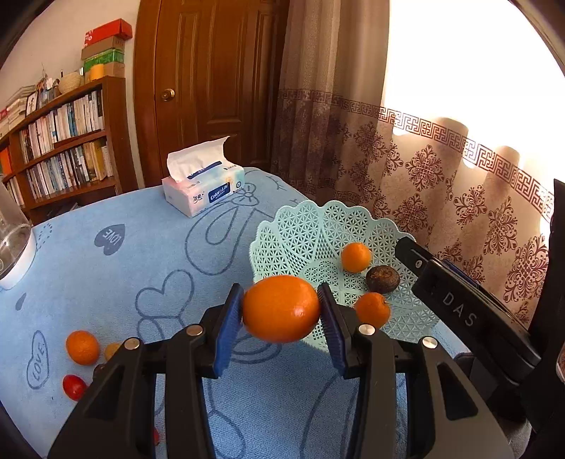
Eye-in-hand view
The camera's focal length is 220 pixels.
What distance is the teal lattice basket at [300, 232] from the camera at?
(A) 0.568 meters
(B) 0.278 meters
(B) 0.278 meters
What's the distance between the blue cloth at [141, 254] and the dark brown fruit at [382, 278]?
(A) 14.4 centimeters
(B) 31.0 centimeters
(B) 31.0 centimeters
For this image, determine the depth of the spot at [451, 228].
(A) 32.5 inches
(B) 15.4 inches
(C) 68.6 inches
(B) 15.4 inches
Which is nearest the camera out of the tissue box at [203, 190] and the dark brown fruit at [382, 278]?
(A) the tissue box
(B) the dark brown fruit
(B) the dark brown fruit
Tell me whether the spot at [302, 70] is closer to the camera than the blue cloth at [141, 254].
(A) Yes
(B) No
(B) No
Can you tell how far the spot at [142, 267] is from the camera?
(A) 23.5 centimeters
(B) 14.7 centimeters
(A) 23.5 centimeters
